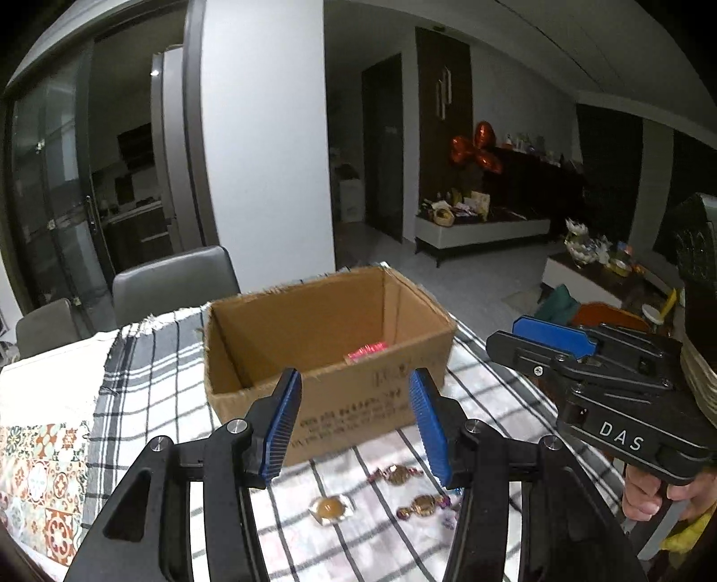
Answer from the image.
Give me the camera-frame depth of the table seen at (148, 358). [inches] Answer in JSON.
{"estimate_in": 16.8}

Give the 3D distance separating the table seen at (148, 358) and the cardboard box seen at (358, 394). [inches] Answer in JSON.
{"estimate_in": 17.9}

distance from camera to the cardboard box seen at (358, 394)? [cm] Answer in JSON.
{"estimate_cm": 24.0}

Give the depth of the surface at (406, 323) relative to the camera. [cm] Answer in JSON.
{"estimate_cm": 34.9}

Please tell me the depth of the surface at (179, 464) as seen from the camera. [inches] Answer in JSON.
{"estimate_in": 2.5}

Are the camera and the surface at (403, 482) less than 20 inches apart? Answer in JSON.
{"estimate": true}

